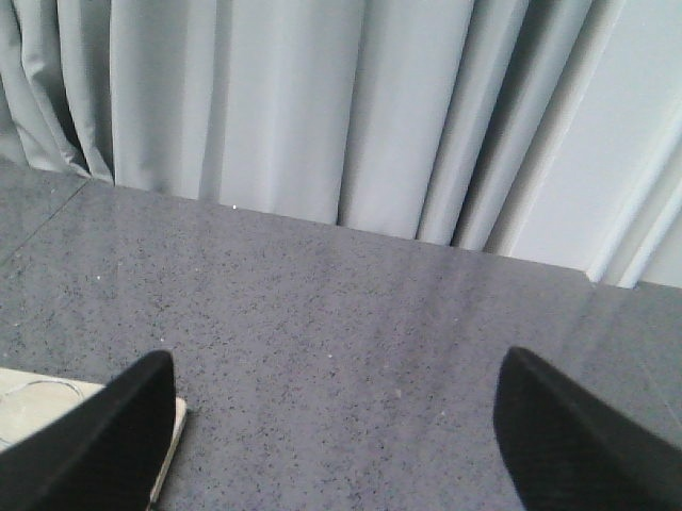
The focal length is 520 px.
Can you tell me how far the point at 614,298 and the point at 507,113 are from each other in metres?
0.28

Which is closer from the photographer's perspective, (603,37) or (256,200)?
(603,37)

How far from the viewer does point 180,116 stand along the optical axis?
0.66m

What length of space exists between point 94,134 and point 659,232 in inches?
28.42

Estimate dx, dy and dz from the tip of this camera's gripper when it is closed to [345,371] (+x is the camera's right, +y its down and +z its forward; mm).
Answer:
(0, 85, 364)

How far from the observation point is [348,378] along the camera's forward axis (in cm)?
47.5

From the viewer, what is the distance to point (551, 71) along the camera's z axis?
0.60m

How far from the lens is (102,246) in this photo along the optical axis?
567mm

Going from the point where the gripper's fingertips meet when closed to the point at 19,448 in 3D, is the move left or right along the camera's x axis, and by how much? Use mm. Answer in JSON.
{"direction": "left", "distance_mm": 47}

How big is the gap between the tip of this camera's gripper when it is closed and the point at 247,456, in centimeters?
30.8

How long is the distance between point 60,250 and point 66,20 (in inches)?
9.72

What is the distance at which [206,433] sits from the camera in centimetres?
39.8

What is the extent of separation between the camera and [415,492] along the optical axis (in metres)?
0.39

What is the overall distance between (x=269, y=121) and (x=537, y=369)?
585 millimetres

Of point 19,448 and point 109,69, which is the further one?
point 109,69

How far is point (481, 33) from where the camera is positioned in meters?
0.58

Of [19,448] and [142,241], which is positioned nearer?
[19,448]

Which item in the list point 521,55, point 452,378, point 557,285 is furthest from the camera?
point 557,285

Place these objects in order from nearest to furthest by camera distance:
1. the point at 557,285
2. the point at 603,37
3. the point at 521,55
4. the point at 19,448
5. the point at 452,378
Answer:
the point at 19,448
the point at 452,378
the point at 603,37
the point at 521,55
the point at 557,285

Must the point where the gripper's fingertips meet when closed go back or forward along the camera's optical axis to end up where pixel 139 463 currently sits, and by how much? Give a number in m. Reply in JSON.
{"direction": "back", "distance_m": 0.025}

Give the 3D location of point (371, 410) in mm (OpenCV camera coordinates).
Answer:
(23, 142, 449)

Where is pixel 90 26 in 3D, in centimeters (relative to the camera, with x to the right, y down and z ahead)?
(-27.7, -23.8, 57.2)

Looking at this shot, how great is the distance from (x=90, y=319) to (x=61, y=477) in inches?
17.75

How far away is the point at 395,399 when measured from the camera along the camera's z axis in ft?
1.52

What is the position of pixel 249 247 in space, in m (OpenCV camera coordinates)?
(-0.113, 0.004, 0.620)

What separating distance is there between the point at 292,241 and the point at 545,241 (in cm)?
34.1

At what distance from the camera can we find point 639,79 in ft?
1.94
